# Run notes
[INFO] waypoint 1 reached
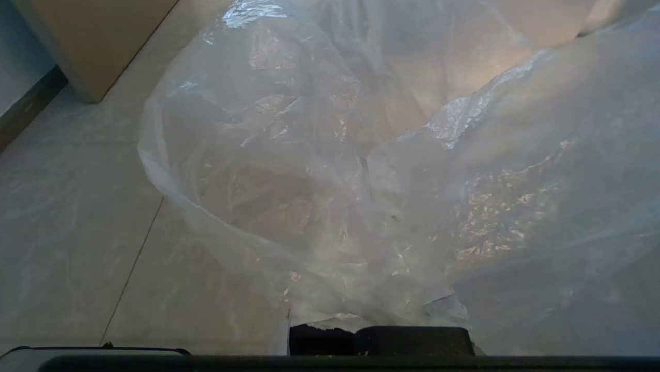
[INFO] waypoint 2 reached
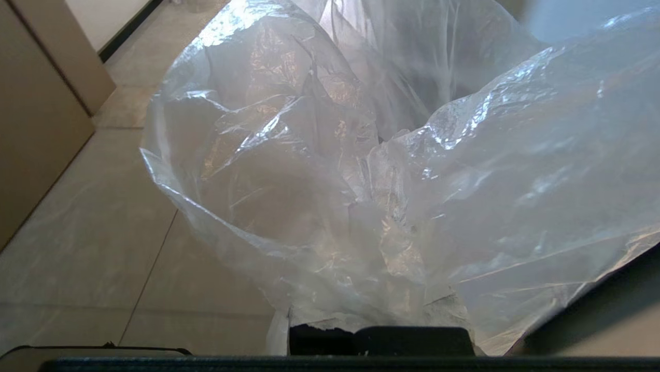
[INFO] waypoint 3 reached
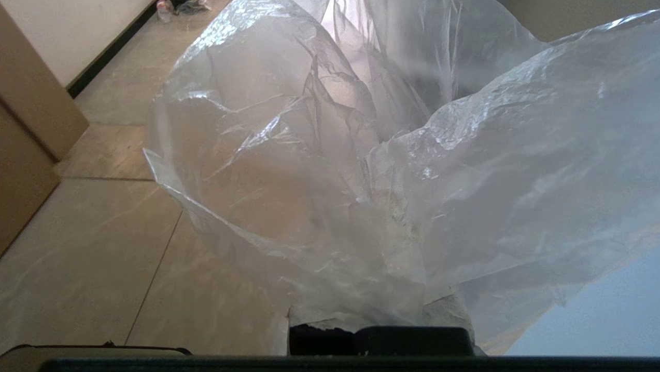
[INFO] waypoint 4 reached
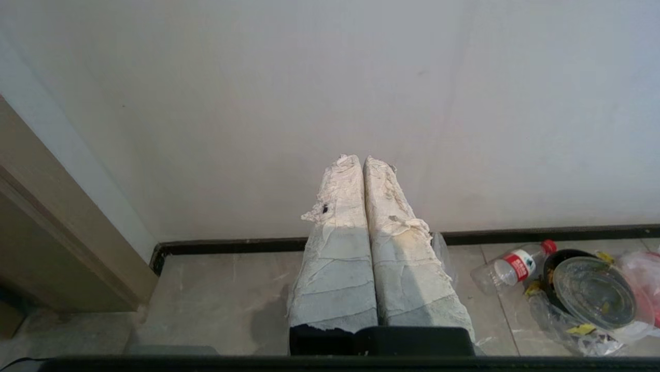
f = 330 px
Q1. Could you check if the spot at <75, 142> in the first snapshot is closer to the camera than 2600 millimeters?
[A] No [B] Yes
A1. [B]

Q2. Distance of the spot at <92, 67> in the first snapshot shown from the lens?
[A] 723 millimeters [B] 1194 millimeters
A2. [B]

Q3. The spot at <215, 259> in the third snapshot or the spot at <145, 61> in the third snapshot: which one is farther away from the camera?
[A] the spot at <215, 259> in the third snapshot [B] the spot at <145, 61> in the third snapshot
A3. [B]

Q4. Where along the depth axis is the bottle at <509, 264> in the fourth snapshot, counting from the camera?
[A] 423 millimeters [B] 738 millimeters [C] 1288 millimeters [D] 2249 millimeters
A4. [B]

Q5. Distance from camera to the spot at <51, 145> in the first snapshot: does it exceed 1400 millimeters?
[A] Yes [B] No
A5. [B]

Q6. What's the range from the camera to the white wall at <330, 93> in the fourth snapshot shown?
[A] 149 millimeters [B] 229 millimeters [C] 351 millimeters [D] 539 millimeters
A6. [D]

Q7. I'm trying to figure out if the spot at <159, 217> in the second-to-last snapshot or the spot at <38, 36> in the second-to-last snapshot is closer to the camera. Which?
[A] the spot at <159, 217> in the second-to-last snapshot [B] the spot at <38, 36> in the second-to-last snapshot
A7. [A]

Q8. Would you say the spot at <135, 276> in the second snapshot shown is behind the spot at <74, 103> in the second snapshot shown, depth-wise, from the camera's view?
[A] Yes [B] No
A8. [B]

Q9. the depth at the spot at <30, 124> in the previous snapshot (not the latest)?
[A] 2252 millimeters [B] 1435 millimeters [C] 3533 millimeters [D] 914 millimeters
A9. [D]

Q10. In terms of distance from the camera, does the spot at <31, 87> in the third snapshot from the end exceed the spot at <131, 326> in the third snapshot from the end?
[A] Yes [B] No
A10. [A]

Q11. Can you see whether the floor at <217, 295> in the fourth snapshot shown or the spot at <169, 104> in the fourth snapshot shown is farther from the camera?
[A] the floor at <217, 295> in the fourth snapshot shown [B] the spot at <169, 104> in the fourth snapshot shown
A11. [A]

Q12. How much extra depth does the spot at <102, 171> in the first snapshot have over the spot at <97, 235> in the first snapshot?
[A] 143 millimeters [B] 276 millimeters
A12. [A]

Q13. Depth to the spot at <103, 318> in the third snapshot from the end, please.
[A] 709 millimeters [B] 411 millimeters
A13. [A]

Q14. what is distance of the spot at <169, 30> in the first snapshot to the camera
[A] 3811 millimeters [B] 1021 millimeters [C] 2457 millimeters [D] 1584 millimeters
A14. [D]

